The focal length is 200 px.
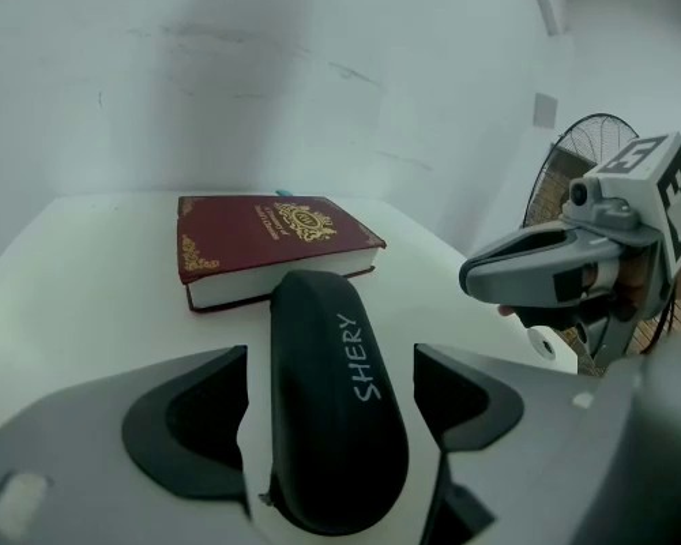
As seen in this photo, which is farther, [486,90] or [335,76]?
[486,90]

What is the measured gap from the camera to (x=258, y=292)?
0.179 metres

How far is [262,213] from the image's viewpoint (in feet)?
0.737

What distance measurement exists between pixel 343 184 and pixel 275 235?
1.166 ft

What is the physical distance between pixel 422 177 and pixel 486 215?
81.8cm

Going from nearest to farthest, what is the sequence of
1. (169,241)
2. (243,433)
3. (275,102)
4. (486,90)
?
(243,433), (169,241), (275,102), (486,90)

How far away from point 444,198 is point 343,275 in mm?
732

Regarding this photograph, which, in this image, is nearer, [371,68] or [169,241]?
[169,241]

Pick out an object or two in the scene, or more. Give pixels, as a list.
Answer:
- black glasses case [328,410]

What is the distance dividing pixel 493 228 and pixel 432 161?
971mm

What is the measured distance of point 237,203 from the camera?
22.4 cm

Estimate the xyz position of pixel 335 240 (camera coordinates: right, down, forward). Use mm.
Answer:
(-5, -35, 225)

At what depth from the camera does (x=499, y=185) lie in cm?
99.2

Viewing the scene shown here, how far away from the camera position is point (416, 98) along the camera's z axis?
419 mm

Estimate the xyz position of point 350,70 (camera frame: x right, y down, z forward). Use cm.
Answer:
(2.7, -41.1, 30.8)

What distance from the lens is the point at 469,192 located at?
85.1 cm

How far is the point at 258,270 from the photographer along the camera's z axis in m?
0.159

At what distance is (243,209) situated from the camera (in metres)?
0.218
